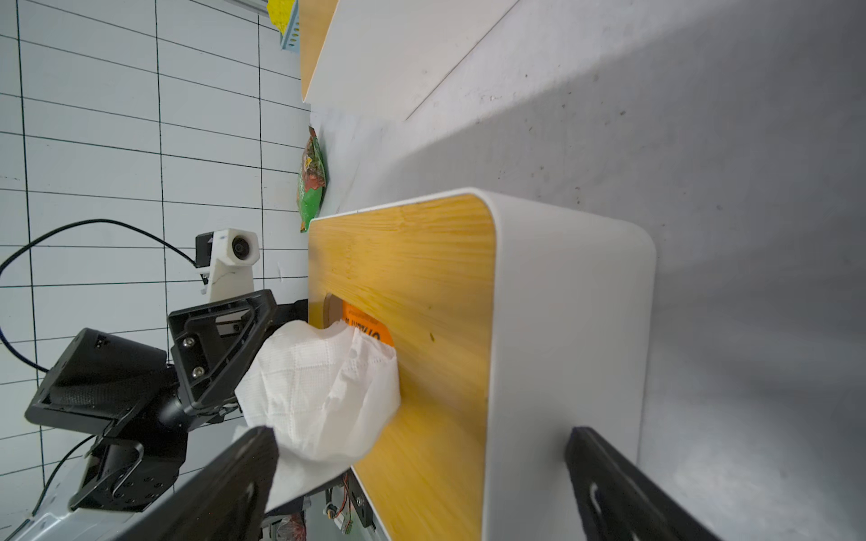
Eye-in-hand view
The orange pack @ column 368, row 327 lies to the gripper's left.
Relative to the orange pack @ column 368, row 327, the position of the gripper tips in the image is lower.
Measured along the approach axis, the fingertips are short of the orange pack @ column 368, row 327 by 0.055m.
